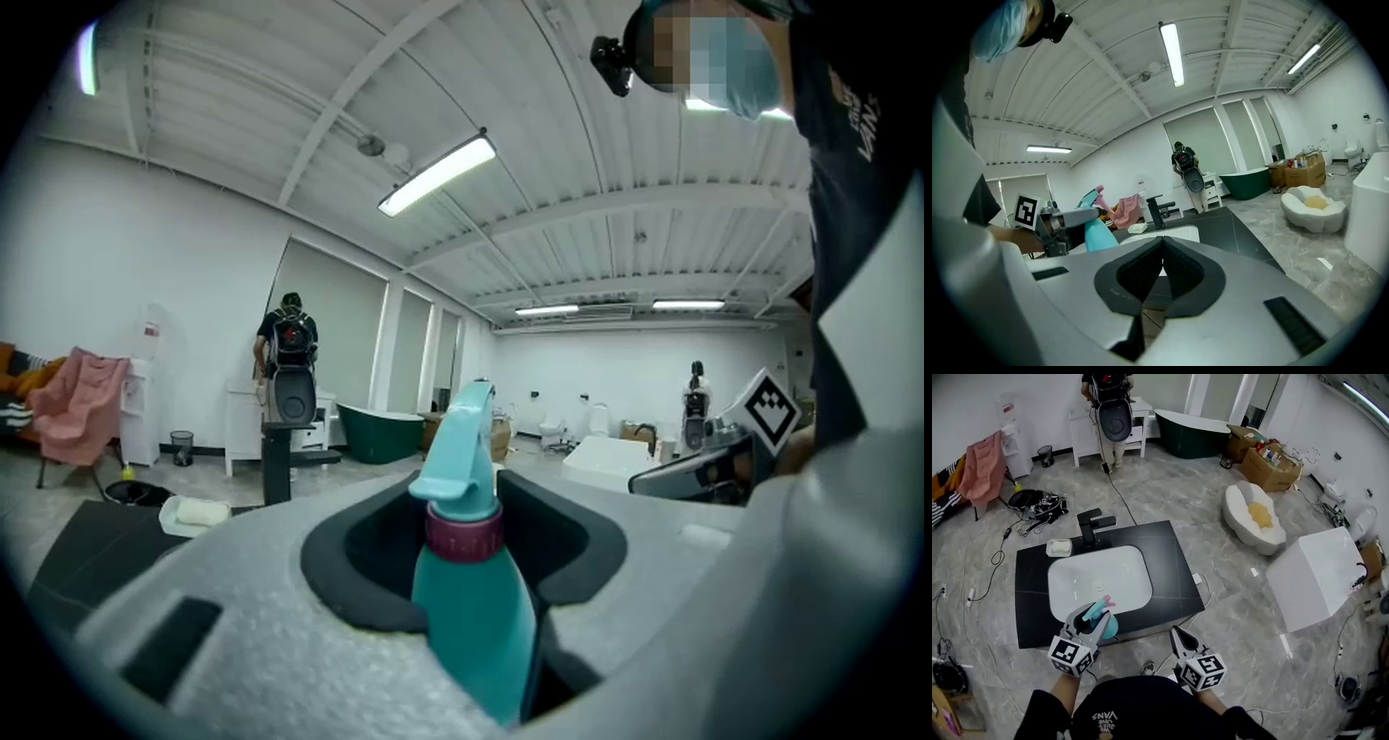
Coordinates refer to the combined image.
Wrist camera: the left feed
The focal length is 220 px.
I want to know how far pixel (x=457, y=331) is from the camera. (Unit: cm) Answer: 471.0
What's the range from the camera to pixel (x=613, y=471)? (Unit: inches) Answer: 49.9
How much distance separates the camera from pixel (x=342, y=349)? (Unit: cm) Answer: 273.8
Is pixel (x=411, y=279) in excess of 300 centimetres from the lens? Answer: yep
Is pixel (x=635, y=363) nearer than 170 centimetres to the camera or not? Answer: nope
